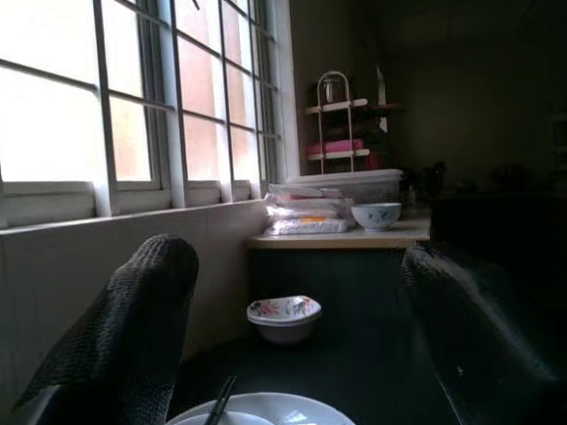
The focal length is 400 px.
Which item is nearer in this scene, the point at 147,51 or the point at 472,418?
the point at 472,418

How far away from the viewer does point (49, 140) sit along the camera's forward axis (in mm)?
544

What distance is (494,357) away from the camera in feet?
0.209

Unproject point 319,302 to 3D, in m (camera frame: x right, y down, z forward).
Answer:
(0.077, 0.194, 0.860)

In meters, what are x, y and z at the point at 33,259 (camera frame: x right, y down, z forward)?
(-0.264, 0.049, 0.413)

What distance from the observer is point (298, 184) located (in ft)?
3.585

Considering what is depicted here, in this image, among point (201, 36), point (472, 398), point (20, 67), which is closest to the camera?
point (472, 398)

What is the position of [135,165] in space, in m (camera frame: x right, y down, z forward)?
(-0.272, -0.087, 0.722)

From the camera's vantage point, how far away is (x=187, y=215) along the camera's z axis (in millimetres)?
697

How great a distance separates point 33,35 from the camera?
51.9cm

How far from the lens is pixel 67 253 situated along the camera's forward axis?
45.1 cm

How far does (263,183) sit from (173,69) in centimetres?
47.5

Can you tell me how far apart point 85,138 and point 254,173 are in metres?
0.550

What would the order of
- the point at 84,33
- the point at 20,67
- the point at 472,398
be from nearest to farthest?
the point at 472,398 < the point at 20,67 < the point at 84,33

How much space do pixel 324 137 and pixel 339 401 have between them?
1013 mm

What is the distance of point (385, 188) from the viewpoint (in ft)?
3.367

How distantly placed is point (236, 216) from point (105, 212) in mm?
318

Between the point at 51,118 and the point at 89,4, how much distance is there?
19.0 centimetres

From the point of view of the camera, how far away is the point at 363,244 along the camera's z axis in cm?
81.8

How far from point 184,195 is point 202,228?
0.306 ft

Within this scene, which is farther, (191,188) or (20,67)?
(191,188)

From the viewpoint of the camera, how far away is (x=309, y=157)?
4.323 ft

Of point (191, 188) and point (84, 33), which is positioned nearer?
point (84, 33)
